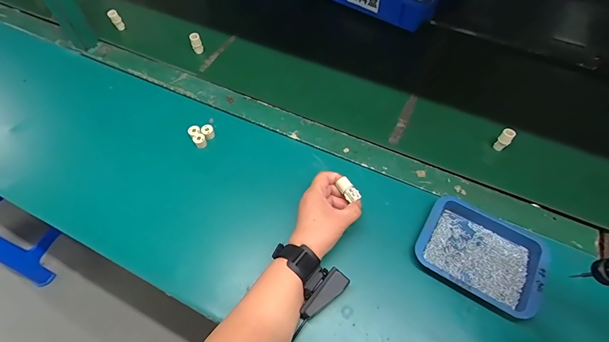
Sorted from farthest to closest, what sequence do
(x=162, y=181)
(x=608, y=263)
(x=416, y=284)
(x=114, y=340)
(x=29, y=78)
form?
(x=114, y=340)
(x=29, y=78)
(x=162, y=181)
(x=416, y=284)
(x=608, y=263)

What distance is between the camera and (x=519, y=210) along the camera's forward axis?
493 mm

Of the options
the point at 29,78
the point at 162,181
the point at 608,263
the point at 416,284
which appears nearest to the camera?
the point at 608,263

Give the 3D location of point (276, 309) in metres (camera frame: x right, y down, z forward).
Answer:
(-0.033, 0.162, 0.378)

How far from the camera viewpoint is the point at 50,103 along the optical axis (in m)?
0.60

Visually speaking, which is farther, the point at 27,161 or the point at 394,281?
the point at 27,161

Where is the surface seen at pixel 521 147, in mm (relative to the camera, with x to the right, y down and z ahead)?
(366, -39, 542)

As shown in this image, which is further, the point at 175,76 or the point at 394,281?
the point at 175,76

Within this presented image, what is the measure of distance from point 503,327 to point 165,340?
0.98 meters

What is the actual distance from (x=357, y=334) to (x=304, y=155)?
0.924 ft

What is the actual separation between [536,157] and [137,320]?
1.17m

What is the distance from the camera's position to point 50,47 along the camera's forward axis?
67.8cm

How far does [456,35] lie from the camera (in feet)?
2.47

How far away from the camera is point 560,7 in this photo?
2.721ft

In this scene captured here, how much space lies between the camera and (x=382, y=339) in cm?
40.9

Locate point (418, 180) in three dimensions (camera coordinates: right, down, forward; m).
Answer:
(0.184, 0.016, 0.520)

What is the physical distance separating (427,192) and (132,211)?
461 mm

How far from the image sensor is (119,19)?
705mm

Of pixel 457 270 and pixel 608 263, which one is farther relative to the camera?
pixel 457 270

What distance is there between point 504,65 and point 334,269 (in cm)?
65.8

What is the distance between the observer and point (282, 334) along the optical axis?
0.37 meters

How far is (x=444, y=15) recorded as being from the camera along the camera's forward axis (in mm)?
973

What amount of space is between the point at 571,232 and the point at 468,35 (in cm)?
48.1
